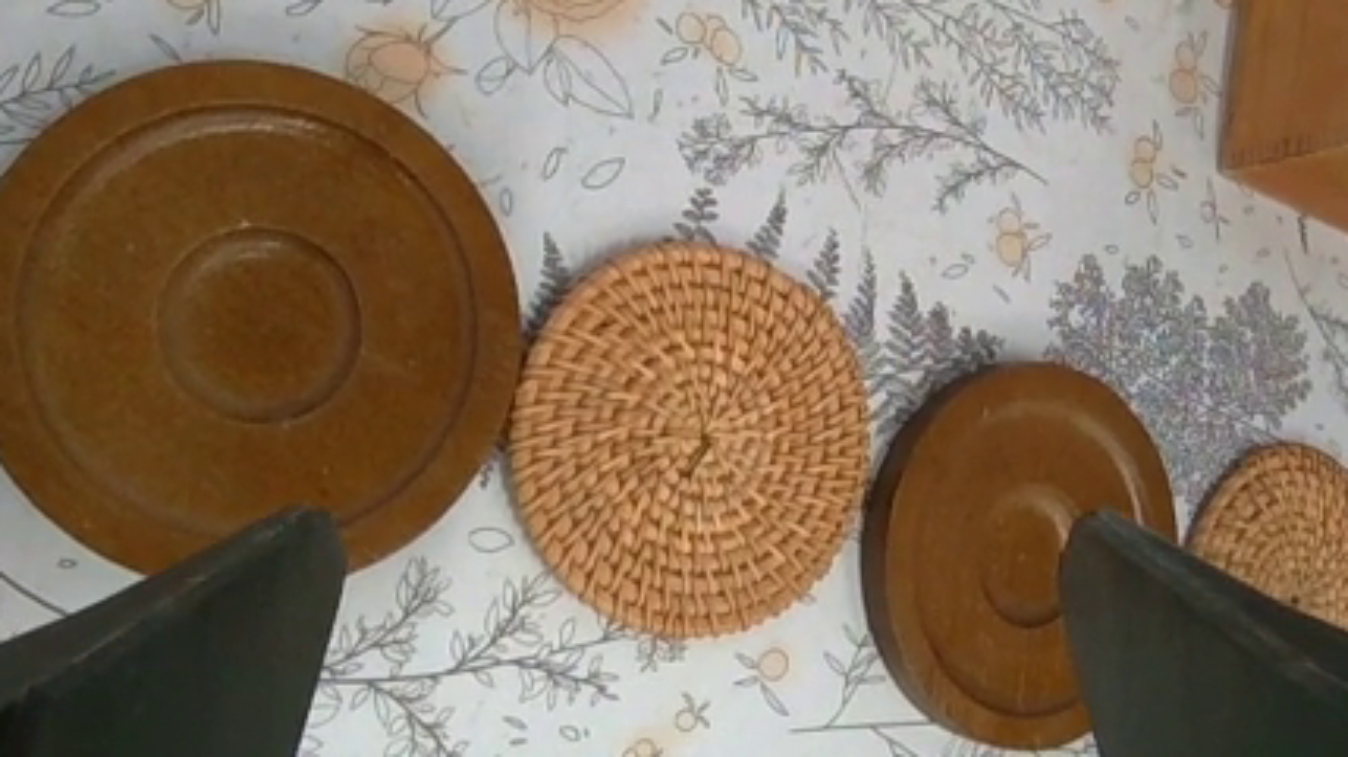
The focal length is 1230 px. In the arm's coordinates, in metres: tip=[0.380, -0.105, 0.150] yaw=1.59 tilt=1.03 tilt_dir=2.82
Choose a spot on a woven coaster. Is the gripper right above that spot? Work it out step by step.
Woven coaster: at (689, 422)
Going straight down, the gripper lands at: (414, 502)
Offset right in the image ≈ 0.068 m
Offset up in the image ≈ 0.018 m
Image right, in the arm's axes = (cos(yaw), sin(yaw)) = (cos(1.59), sin(1.59)) = (-0.019, 1.000)
Image up, in the arm's axes = (-sin(yaw), cos(yaw)) = (-1.000, -0.019)
Move = offset right * image right + offset up * image up = 0.068 * (-0.019, 1.000) + 0.018 * (-1.000, -0.019) = (-0.019, 0.068) m
Goal = tip + move = (0.380, -0.105) + (-0.019, 0.068) = (0.361, -0.037) m
Distance to move = sqrt((-0.019)^2 + 0.068^2) = 0.071 m
Lined up (within 0.02 m)? 0.071 >= 0.02, so no
